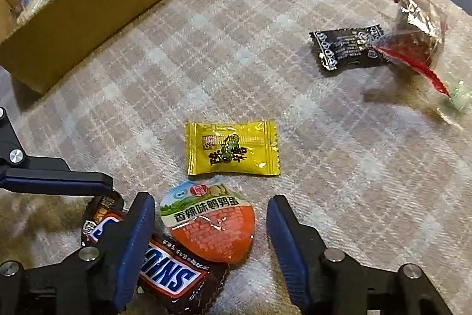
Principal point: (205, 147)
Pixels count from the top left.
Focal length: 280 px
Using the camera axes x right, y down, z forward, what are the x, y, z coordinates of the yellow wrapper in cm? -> 0.4, 0.8, 13.9
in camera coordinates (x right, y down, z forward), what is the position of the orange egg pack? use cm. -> -0.2, 3.6, 11.6
